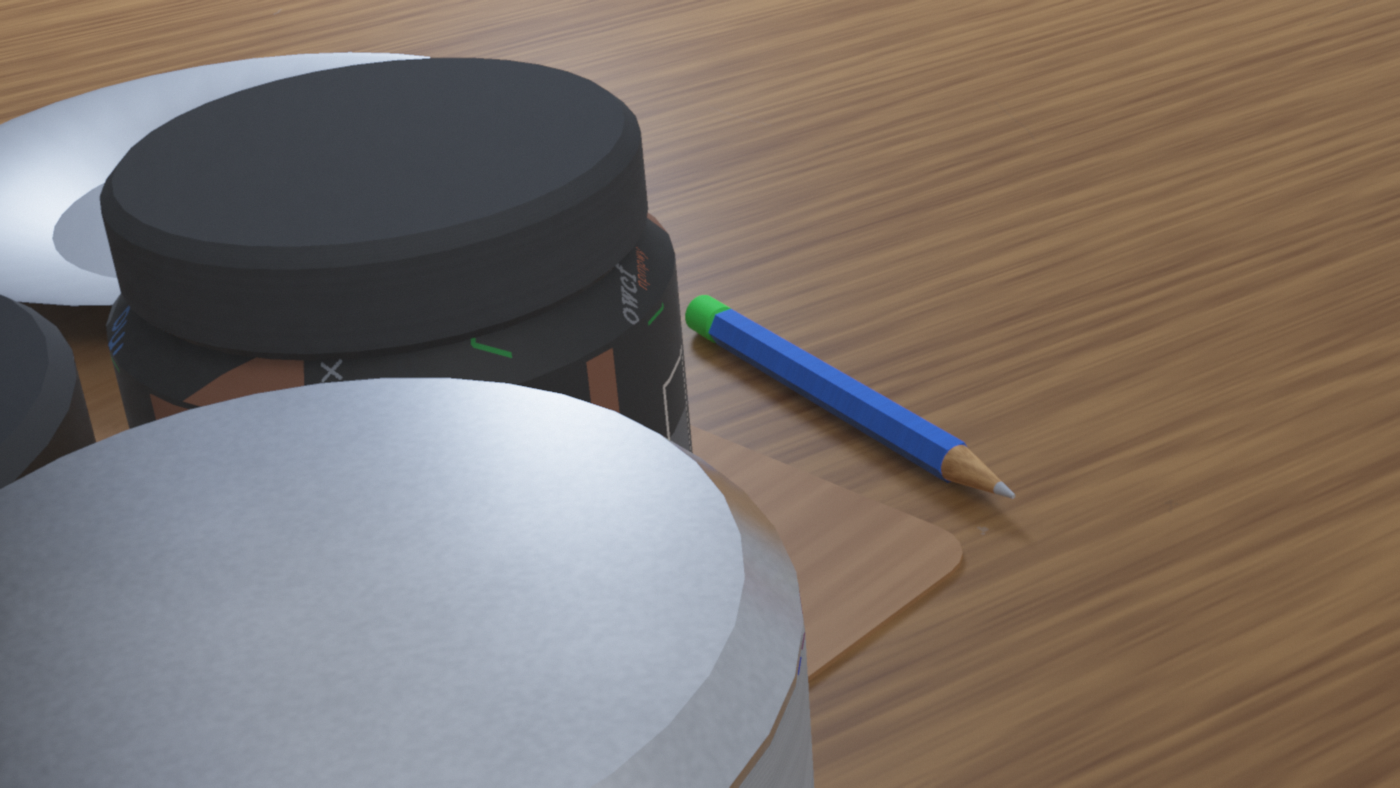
Query: If I'm looking through this camera, how far away is the spot at column 355, row 89? Give it in inches. Just the number.
Result: 10.5
Query: depth from camera for the pencil at column 843, row 396
Give it in inches. Just the number.
Result: 14.6
Query: What depth does the camera see the spot at column 182, row 244 at? Give it in inches. Just the number.
Result: 8.8
